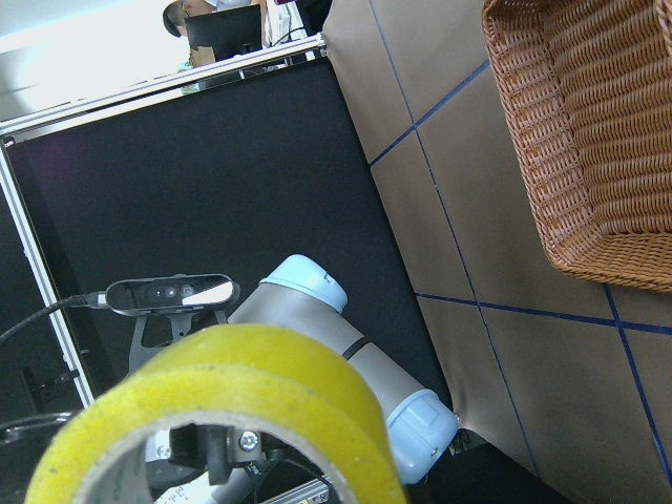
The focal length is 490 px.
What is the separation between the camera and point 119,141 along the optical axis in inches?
52.88

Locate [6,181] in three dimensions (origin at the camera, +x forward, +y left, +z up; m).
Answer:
(1.243, 0.849, 0.178)

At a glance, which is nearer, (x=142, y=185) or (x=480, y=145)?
(x=480, y=145)

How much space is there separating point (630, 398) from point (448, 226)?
0.477 metres

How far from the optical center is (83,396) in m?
1.246

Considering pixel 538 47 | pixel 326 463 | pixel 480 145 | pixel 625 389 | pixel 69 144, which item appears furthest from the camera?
pixel 69 144

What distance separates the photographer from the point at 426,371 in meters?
1.465

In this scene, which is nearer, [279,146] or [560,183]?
[560,183]

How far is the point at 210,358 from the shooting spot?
0.358 feet

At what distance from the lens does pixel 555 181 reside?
1.954 feet

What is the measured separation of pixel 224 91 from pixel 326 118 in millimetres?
300

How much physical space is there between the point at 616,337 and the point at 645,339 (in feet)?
0.167

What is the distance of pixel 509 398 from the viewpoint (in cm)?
105.0

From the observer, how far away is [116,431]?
10.6 centimetres

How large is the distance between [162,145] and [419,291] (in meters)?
0.832

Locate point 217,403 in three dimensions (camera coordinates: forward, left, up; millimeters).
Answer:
(106, 26, -34)

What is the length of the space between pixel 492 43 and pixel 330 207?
34.89 inches

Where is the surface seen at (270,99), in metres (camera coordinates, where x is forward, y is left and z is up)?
(1.407, 0.194, 0.438)

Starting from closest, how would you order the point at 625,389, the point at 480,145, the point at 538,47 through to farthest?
the point at 538,47
the point at 625,389
the point at 480,145

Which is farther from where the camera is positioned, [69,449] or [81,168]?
[81,168]

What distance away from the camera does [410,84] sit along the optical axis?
0.973 metres

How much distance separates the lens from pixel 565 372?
0.800 m
